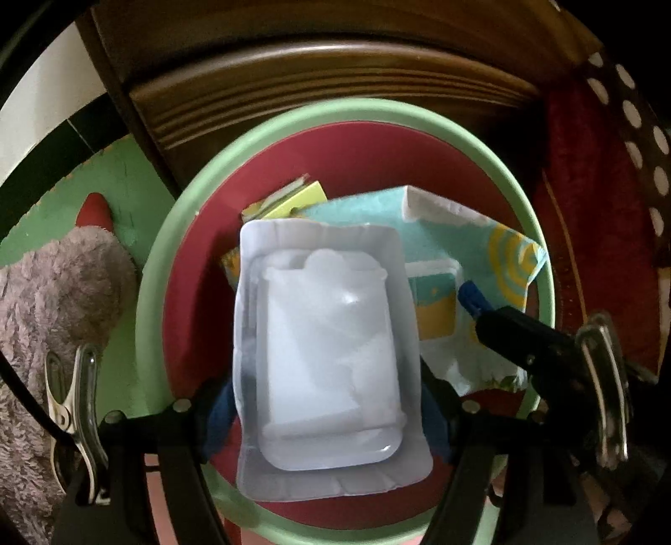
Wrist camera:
* **depth to the bin located at 151,293:** 9.6 centimeters
* **camera depth of the cabinet located at 318,79:** 10.4 centimeters
* **d(the cabinet located at 318,79, the bin located at 151,293):** 13.5 centimeters
* **farther object (point 334,286 | point 418,144):** Point 418,144
* **point 378,472 depth estimate:** 8.2 centimeters
* **point 168,419 vs point 499,377 closest:** Point 168,419
* **point 371,208 camera depth:** 14.1 centimeters
* **camera range to point 193,131:** 10.2 centimeters
